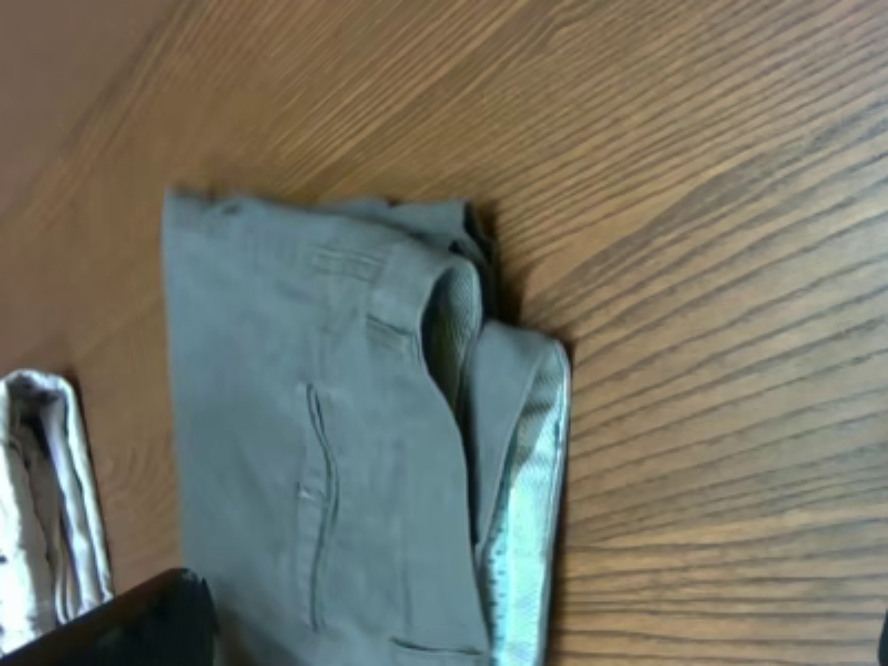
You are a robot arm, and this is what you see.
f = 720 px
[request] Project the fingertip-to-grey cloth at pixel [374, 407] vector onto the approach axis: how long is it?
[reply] 20.9 cm.
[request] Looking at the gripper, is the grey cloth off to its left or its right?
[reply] Left.
